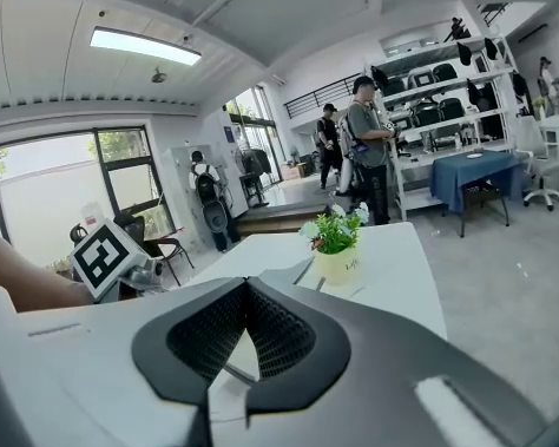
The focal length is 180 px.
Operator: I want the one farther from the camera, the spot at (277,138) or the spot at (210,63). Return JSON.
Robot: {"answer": "spot at (277,138)"}
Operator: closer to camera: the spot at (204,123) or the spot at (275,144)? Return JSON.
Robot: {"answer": "spot at (204,123)"}
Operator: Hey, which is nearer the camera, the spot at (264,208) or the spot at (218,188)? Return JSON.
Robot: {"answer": "spot at (218,188)"}
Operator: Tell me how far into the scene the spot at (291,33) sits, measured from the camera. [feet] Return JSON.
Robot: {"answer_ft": 5.7}
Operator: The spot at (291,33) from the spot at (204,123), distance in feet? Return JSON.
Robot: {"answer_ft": 8.7}
